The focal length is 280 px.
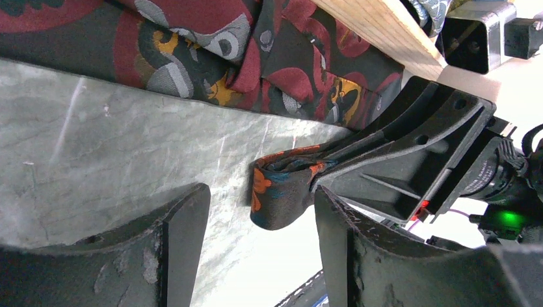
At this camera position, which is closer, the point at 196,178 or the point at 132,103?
the point at 132,103

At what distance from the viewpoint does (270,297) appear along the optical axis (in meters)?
0.269

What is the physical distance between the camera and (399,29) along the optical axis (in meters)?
0.165

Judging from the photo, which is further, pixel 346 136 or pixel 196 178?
pixel 346 136

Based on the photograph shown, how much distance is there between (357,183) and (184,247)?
0.448 ft

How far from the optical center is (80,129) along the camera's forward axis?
10.0 cm

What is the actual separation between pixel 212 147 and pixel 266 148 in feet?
0.147

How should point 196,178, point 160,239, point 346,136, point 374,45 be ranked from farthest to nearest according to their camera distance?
1. point 346,136
2. point 374,45
3. point 196,178
4. point 160,239

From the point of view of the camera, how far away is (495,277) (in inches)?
1.30

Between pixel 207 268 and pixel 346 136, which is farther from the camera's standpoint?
pixel 346 136

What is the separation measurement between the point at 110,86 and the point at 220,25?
1.84 inches

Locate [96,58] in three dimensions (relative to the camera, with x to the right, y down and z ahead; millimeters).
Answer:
(-57, -31, 91)

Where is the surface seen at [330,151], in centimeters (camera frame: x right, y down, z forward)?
(4.4, -0.2, 21.1)

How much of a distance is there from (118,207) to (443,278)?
122mm

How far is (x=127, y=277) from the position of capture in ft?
0.214

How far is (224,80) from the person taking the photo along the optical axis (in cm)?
13.0

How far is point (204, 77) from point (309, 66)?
0.230 feet

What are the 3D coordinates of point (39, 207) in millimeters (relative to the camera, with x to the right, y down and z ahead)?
(-83, 19, 99)

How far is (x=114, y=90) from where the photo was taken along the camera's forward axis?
4.09 inches

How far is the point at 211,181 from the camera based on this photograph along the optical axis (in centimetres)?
15.6

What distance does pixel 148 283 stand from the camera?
0.076 meters

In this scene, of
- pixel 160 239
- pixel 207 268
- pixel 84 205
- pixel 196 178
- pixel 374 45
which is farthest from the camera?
pixel 374 45

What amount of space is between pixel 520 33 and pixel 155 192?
237mm
